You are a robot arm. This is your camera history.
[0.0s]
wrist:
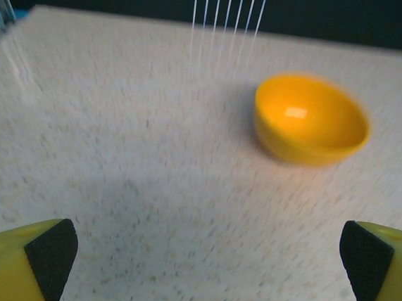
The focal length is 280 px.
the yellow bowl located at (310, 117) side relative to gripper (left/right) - right
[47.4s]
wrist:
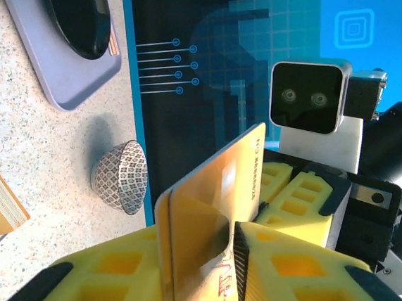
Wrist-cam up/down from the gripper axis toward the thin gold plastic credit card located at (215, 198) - up
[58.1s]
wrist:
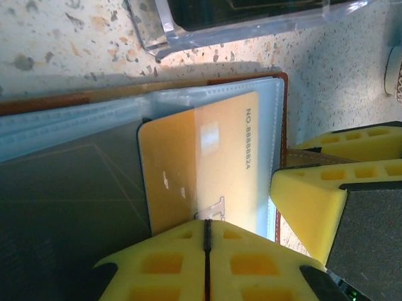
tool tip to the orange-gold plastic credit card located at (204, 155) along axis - 1.1 centimetres
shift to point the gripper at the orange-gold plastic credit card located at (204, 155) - left: 0.1 centimetres, up: 2.5 centimetres
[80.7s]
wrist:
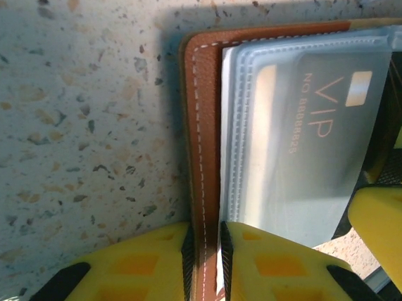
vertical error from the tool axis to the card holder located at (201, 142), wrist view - up: 3.7 centimetres
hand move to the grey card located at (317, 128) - right: 3.5 centimetres, up: 3.5 centimetres, forward: 1.2 centimetres
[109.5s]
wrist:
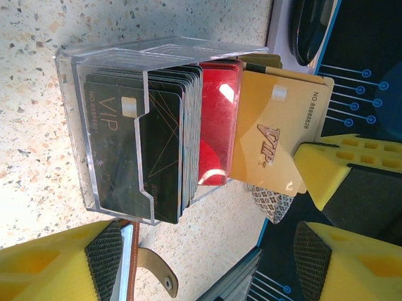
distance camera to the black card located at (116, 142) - 14.7 centimetres
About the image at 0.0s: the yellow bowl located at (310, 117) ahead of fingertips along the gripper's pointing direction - 21.9 centimetres
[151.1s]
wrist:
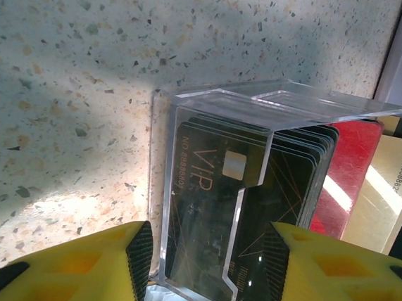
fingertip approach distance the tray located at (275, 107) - 4.3 centimetres
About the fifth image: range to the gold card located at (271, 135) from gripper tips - 10.9 centimetres
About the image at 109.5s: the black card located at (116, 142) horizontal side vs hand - left
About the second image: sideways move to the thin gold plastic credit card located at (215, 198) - right: 0.2 centimetres
